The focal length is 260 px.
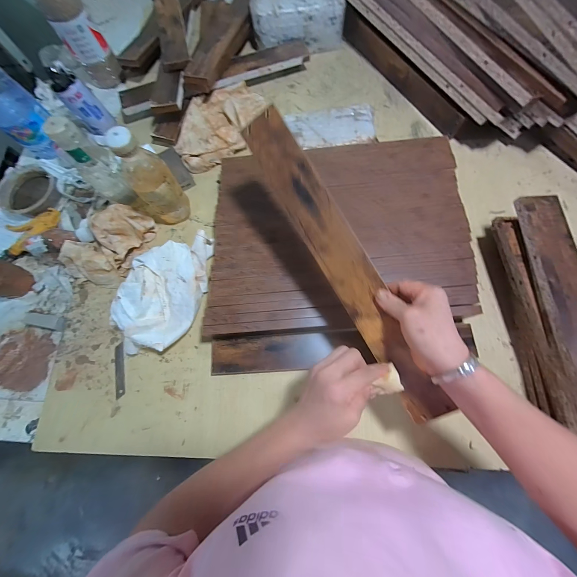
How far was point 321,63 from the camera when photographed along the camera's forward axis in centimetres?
69.2

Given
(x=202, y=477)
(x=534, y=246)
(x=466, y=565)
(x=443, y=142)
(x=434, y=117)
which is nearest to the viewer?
(x=466, y=565)

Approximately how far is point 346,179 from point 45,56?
0.832 m

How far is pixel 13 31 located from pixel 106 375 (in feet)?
4.908

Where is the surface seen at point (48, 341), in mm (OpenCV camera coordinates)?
(-502, 111, 549)

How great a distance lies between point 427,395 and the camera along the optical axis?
34.2cm

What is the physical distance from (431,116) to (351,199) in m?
0.339

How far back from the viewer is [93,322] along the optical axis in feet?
1.742

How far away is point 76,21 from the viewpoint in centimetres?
59.0

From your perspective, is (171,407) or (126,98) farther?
(126,98)

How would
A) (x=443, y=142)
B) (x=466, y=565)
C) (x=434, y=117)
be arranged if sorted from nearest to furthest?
(x=466, y=565), (x=443, y=142), (x=434, y=117)

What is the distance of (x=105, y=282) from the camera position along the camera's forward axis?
539mm

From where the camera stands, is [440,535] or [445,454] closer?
[440,535]

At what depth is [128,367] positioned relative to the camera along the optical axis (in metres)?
0.500

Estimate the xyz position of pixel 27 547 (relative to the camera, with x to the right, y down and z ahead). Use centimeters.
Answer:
(-136.5, 135.2, 136.9)

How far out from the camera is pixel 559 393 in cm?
37.4

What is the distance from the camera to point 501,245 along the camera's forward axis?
0.460 metres

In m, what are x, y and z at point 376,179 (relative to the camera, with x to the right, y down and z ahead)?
(0.172, -0.212, 0.510)

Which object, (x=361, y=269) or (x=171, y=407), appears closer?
(x=361, y=269)

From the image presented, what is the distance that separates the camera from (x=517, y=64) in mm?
488

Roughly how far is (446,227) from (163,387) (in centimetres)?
60.1

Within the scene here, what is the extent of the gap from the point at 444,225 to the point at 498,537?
431 mm

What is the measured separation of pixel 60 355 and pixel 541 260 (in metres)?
0.867
